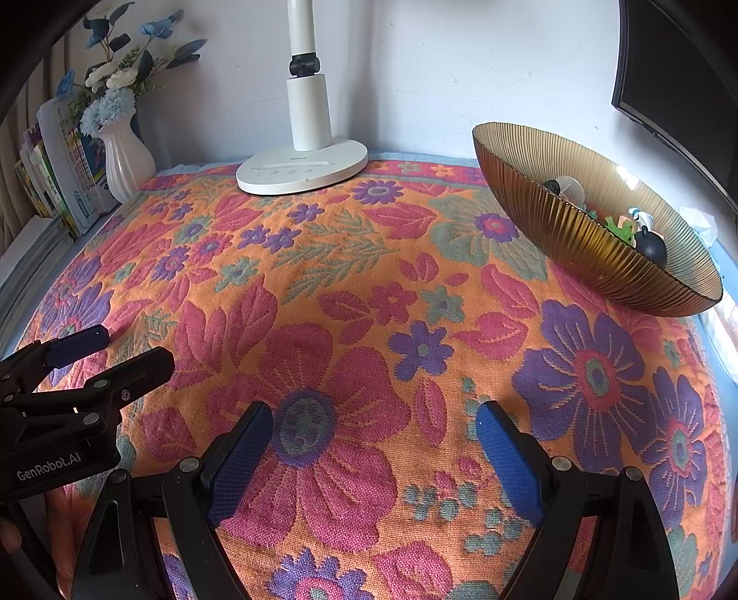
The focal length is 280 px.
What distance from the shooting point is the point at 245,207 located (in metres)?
0.241

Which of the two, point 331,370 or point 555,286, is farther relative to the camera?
point 555,286

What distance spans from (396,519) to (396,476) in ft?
0.061

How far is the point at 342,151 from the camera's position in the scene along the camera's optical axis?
288 mm

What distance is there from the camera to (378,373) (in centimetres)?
13.4

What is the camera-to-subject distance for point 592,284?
0.145 metres

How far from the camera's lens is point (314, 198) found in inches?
9.42

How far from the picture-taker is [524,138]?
0.759ft

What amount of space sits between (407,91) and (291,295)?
33.2 cm

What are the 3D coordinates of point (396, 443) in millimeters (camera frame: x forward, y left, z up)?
(113, -10, -49)

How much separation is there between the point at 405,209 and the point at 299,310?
13.3cm

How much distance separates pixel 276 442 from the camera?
11.3cm

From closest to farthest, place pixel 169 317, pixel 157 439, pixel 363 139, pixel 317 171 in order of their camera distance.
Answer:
1. pixel 157 439
2. pixel 169 317
3. pixel 317 171
4. pixel 363 139

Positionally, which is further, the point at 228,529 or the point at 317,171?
the point at 317,171

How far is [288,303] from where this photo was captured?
162mm

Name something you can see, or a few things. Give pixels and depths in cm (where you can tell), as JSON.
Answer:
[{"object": "dark screen", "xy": [683, 88]}, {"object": "bowl", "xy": [577, 245], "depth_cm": 12.2}]

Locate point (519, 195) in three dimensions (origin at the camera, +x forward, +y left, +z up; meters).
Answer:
(0.140, -0.088, 0.078)

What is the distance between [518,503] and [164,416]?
163 mm
